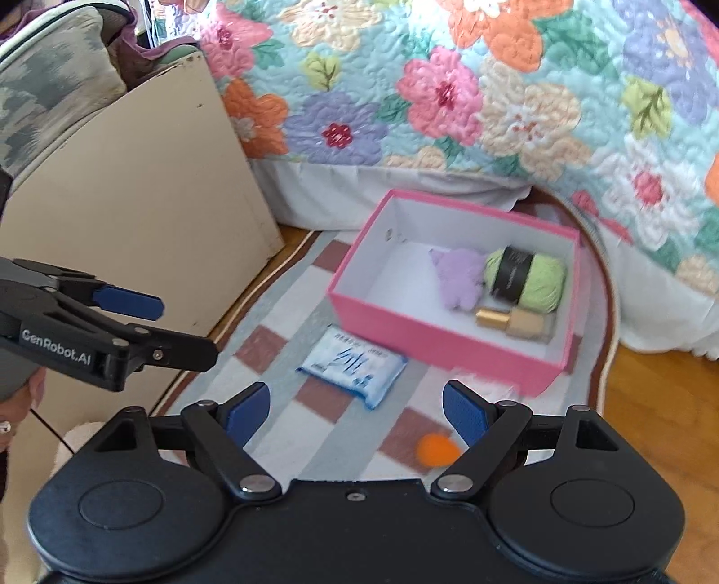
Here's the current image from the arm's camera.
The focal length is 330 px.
Along the camera's viewing axis, pixel x=196, y=223 is 431mm out.
Measured point to point, pixel x=257, y=346 and pixel x=137, y=243 are 236mm apart.
The camera is separated from pixel x=640, y=332 by 351mm.
